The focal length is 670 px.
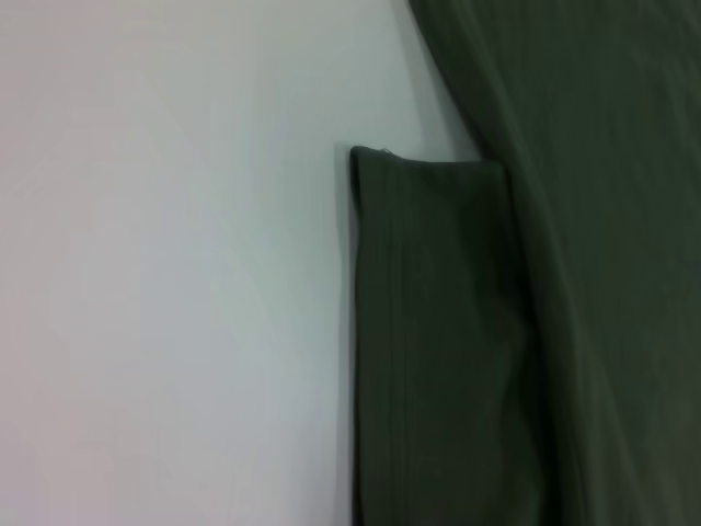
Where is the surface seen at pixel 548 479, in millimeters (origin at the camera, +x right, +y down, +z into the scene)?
(73, 75, 239)

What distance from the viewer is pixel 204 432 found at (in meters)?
0.19

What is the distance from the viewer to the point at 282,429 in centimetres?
19.9

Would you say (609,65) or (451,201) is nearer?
(451,201)

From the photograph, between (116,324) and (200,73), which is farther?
(200,73)

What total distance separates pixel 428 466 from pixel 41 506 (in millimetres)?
116

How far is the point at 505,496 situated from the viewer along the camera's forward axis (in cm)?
22.9

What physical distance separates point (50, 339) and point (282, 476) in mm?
74

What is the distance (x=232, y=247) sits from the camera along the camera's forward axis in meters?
0.21

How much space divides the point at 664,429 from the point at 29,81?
10.83 inches

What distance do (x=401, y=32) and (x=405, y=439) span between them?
184 millimetres

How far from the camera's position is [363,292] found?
23.2cm

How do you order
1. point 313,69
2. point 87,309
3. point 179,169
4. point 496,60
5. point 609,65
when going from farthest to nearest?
point 609,65
point 496,60
point 313,69
point 179,169
point 87,309

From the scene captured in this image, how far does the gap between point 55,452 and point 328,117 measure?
0.505 feet

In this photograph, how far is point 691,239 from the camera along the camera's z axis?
1.180 ft

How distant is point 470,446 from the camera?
0.754 feet

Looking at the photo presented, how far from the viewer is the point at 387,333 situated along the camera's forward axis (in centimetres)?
23.1

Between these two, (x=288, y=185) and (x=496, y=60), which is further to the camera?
(x=496, y=60)

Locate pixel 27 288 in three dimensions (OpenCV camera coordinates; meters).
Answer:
(-0.083, 0.006, 0.178)

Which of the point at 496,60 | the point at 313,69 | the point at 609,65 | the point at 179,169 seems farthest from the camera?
the point at 609,65

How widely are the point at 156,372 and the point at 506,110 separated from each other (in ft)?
0.64

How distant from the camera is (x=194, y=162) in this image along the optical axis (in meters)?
0.22

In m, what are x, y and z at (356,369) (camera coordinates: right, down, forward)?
(0.004, 0.034, 0.220)
